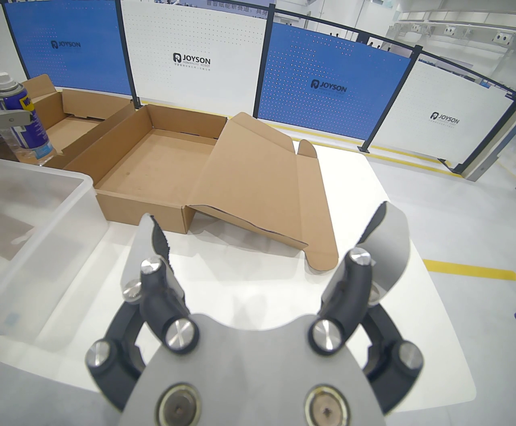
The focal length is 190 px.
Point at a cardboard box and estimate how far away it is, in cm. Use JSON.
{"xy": [167, 163], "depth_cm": 43.1}
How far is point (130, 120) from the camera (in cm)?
42.9
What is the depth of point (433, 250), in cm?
144.9
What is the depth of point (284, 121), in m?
2.407
